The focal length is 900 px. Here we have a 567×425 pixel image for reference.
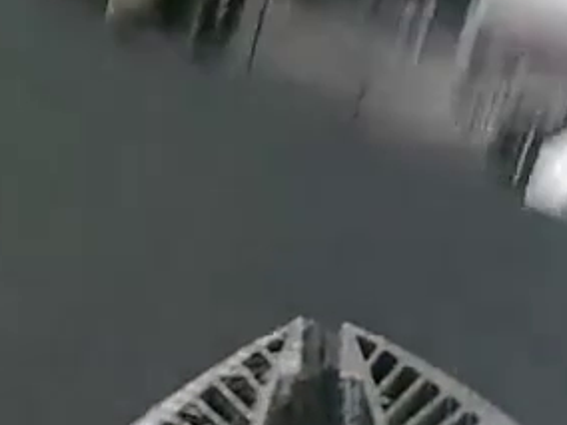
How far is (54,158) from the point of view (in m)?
0.434

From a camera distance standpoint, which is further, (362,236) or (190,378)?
(362,236)

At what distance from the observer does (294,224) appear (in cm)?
44.0

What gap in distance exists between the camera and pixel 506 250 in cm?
46.1

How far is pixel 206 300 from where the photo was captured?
0.403 meters

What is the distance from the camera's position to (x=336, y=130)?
1.597 feet

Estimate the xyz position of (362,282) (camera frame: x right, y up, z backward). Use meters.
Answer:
(0.037, -0.033, -0.427)

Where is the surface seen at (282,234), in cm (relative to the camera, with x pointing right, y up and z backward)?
(0.0, -1.0, -43.5)

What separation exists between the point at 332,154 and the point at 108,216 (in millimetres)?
122

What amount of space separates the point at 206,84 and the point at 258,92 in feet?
0.090

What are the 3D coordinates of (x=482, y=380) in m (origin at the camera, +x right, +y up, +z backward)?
(0.090, -0.077, -0.407)

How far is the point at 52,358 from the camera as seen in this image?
0.372m

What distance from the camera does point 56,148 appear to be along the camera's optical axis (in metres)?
0.437

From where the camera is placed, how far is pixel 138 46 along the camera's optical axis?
49.1cm

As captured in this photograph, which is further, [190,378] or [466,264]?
[466,264]

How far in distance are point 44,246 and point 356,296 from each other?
0.453 ft

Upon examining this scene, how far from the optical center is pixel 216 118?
1.549ft

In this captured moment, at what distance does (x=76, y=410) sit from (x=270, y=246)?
116 millimetres

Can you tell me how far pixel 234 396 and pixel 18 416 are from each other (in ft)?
0.881

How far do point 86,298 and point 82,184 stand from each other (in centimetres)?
6.1
